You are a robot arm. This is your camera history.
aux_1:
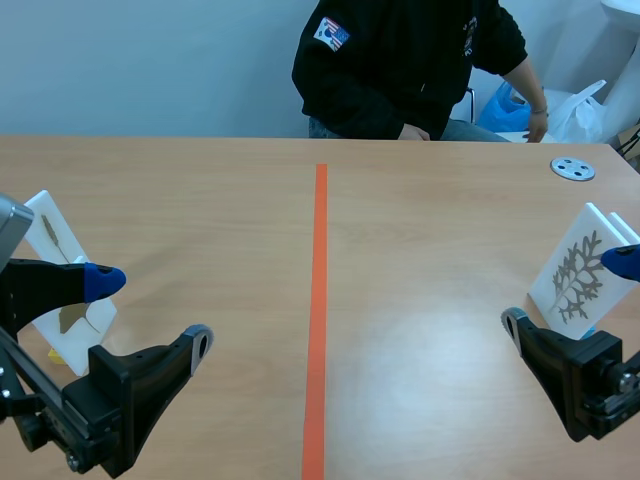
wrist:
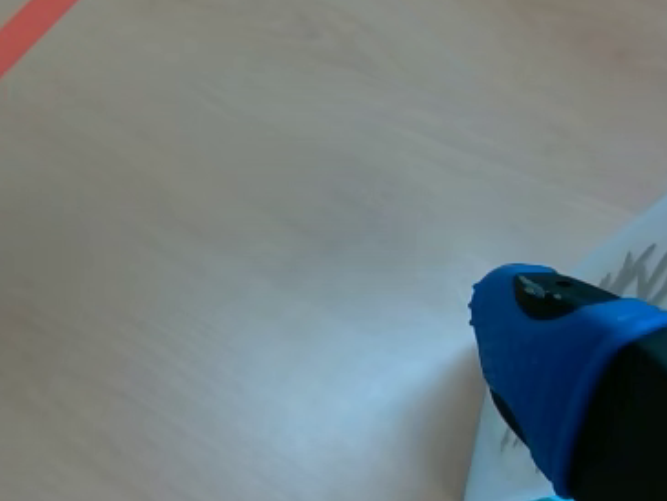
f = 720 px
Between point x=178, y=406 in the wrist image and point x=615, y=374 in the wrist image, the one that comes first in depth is point x=615, y=374 in the wrist image.
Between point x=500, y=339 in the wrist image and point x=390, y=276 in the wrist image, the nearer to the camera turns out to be point x=500, y=339 in the wrist image.
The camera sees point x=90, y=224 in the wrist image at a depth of 32.0 cm.
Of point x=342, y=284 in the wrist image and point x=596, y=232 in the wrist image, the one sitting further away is point x=596, y=232 in the wrist image.
